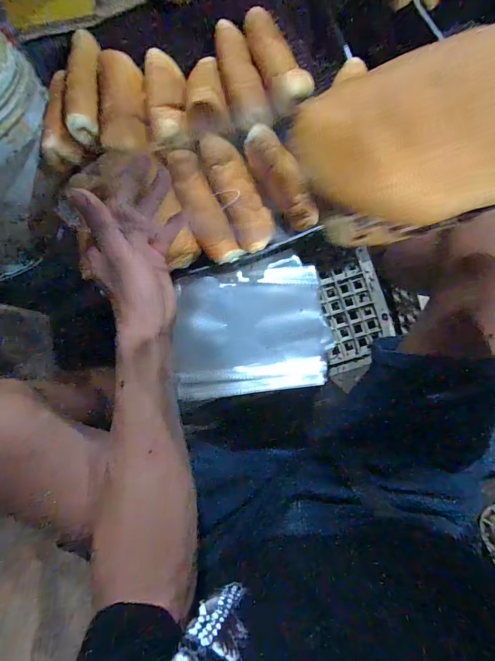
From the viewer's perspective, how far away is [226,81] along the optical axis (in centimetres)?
42.7

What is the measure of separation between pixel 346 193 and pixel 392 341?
388mm

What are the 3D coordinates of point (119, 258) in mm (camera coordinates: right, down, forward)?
(-101, -57, 262)

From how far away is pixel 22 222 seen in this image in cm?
47.9

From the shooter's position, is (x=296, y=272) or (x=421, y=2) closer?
(x=296, y=272)

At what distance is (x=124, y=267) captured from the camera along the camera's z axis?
265 mm

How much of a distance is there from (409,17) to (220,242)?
53.9 centimetres

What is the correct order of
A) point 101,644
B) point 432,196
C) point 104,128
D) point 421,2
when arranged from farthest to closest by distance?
point 421,2 > point 104,128 > point 101,644 > point 432,196

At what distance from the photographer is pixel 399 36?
0.590m

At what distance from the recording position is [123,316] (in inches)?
10.63

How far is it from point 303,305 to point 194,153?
0.245 m

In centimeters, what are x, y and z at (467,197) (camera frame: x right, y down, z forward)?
(10.9, -6.6, 16.4)

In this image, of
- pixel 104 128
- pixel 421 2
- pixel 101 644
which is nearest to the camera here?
pixel 101 644

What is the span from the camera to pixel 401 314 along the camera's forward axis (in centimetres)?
51.3

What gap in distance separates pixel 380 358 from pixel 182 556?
0.375 metres

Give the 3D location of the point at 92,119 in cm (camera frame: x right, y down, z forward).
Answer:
(-19.2, -26.0, 40.9)

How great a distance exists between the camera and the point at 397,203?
0.170m

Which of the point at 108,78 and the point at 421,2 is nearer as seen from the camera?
the point at 108,78

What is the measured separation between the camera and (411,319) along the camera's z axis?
50.5 cm

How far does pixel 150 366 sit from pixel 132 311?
5.0cm

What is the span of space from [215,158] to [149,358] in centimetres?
27.7

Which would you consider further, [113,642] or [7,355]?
[7,355]

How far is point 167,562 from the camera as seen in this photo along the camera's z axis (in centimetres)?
25.8
